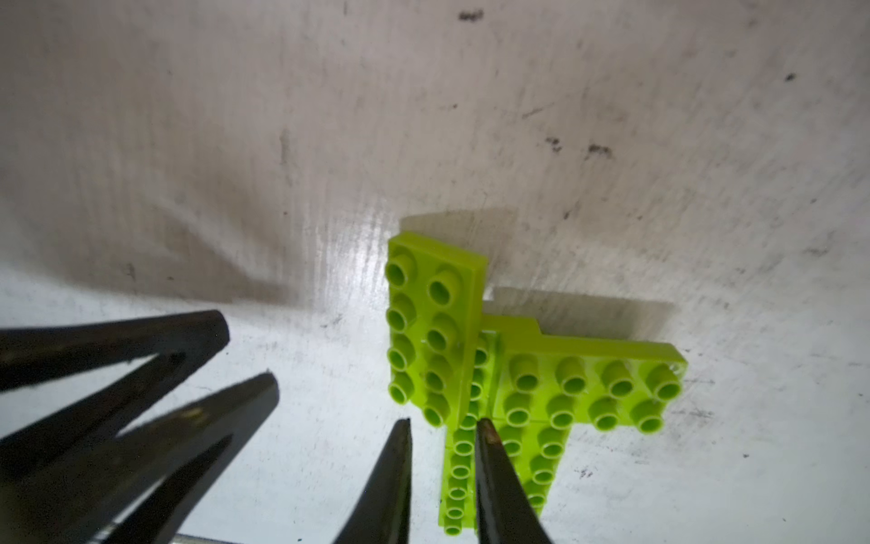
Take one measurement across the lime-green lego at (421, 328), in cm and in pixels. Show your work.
Physical size ≈ 3.0 cm
Opposite edges: (388, 325), (477, 335)
Size in pixels = sqrt((477 - 388)^2 + (335 - 325)^2) = 90 px
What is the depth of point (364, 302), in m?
0.118
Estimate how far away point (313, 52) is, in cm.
8.5
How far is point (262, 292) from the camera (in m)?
0.116
